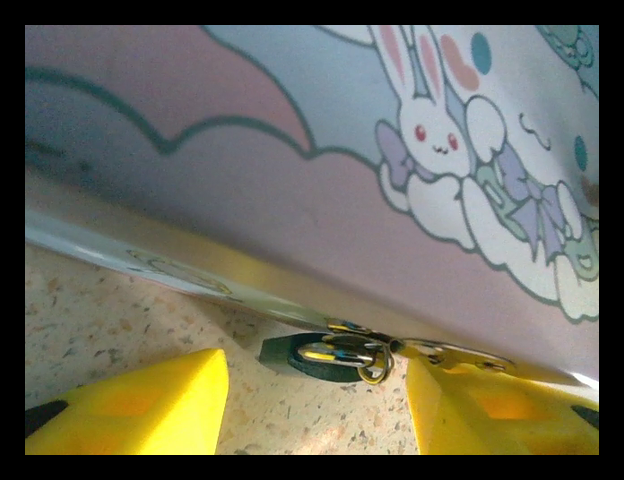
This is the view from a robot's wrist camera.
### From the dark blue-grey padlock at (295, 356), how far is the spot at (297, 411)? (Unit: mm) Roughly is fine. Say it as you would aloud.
Thirty-five millimetres.

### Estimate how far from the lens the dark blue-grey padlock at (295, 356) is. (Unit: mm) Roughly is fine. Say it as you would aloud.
Eighty-four millimetres.

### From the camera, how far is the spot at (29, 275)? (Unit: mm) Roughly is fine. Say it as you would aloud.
Seventy-nine millimetres.

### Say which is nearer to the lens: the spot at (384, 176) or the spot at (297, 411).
The spot at (384, 176).

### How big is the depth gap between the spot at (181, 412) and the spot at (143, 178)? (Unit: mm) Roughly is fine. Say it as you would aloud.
Thirty-four millimetres.

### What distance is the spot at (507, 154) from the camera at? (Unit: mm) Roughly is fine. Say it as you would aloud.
Fifty-four millimetres.

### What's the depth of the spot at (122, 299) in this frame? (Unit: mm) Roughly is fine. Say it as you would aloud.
Eighty-eight millimetres.

